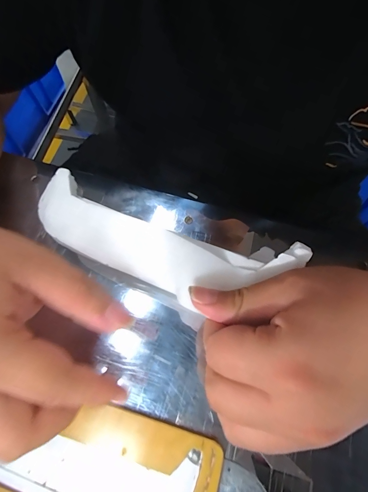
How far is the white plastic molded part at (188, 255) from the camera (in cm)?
19.2
